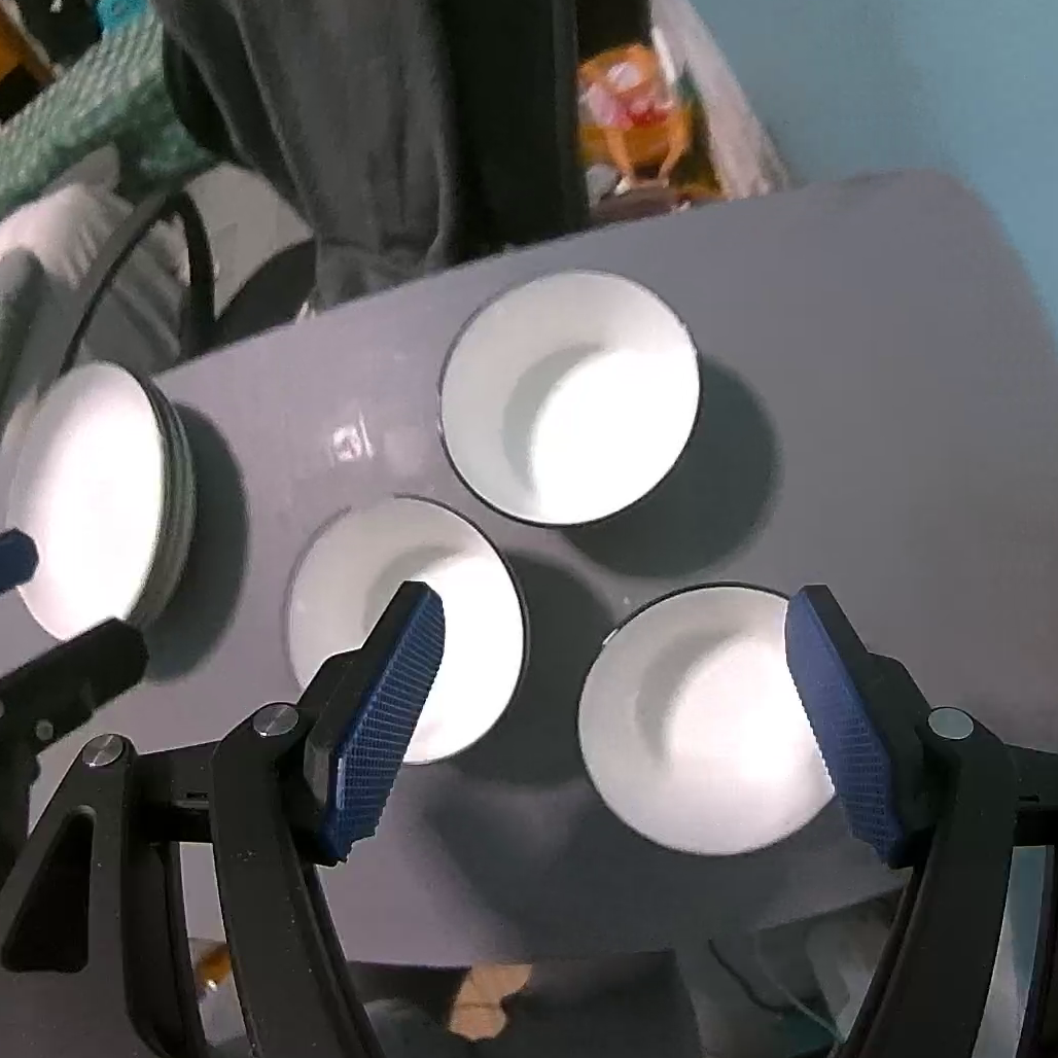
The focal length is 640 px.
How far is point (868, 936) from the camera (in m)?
0.224
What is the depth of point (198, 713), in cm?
28.0
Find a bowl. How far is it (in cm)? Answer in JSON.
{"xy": [569, 390], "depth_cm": 29.3}
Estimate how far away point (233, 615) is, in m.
0.292
